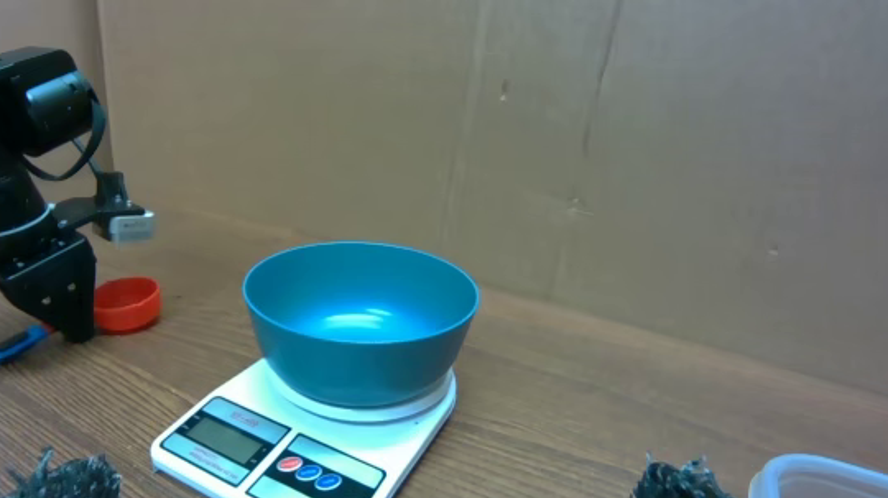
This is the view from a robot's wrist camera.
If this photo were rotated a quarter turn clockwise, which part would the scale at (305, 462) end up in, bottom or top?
top
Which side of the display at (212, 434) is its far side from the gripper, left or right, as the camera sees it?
left
